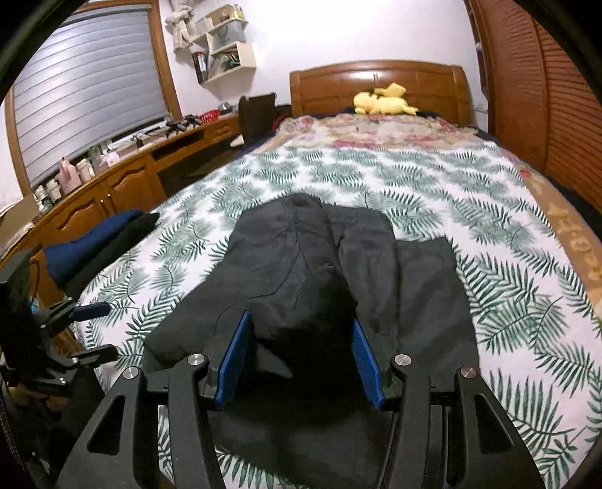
Say how far the yellow plush toy located at (383,100) is from the wooden desk located at (112,180). They're about 1626 millimetres apart.
Give me the depth of the wooden headboard located at (376,81). Somewhere near 1215 millimetres.
Which lies at the greater depth: the wooden desk located at (112,180) or the floral blanket located at (376,129)? The floral blanket, I'd say.
